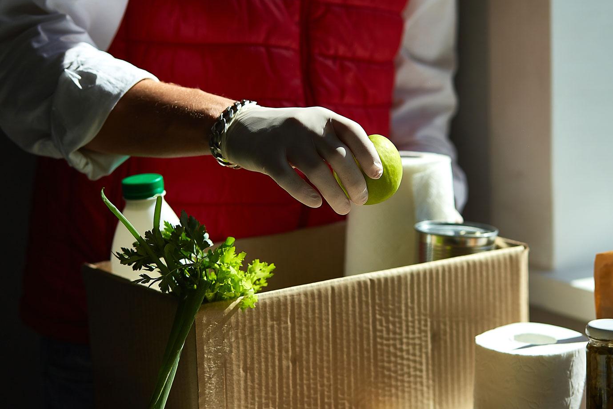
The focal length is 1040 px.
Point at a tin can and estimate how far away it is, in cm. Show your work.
Pixel: (453, 239)
Edge pixels: (418, 241), (498, 234)
Apparent span = sqrt((498 - 418)^2 + (241 - 234)^2) = 80 px
Real span: about 8.1 cm
Depth = focal length * real span / apparent span = 1040 * 8.1 / 80 = 105.3 cm
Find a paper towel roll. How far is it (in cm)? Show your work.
Pixel: (400, 215)
Edge pixels: (346, 273), (450, 159)
Apparent span = sqrt((450 - 346)^2 + (273 - 159)^2) = 154 px
Real span: about 16.0 cm
Depth = focal length * real span / apparent span = 1040 * 16.0 / 154 = 108.1 cm
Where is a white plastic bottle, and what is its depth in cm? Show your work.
Pixel: (139, 217)
Edge pixels: (122, 276), (152, 173)
Apparent span = sqrt((152 - 122)^2 + (276 - 173)^2) = 107 px
Real span: about 10.0 cm
Depth = focal length * real span / apparent span = 1040 * 10.0 / 107 = 97.2 cm
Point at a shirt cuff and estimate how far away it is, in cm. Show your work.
Pixel: (90, 106)
Edge pixels: (78, 170), (99, 50)
Apparent span = sqrt((99 - 78)^2 + (170 - 50)^2) = 122 px
Real span: about 11.6 cm
Depth = focal length * real span / apparent span = 1040 * 11.6 / 122 = 98.9 cm
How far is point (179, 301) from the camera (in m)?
0.855
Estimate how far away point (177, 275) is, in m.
0.855
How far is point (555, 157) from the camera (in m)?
1.315
